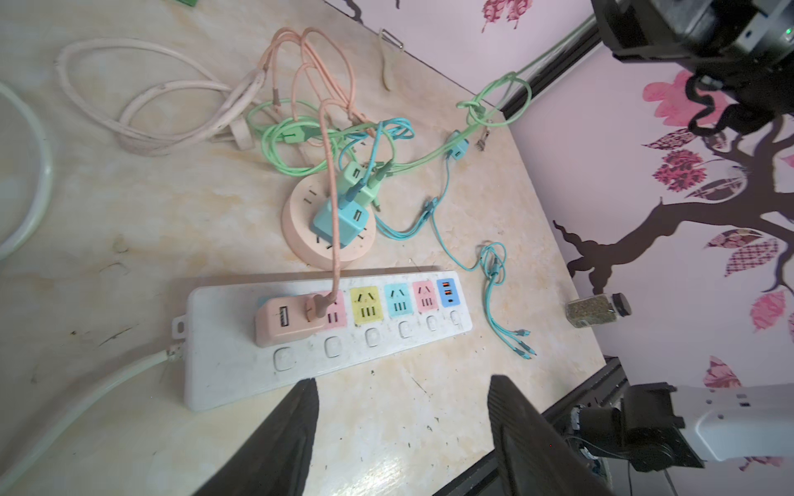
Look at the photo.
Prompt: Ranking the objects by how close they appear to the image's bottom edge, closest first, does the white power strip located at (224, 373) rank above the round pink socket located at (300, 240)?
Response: Yes.

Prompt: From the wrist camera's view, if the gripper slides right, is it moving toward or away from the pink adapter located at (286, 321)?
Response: Away from.

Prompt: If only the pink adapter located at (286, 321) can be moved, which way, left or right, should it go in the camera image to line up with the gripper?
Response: Right.

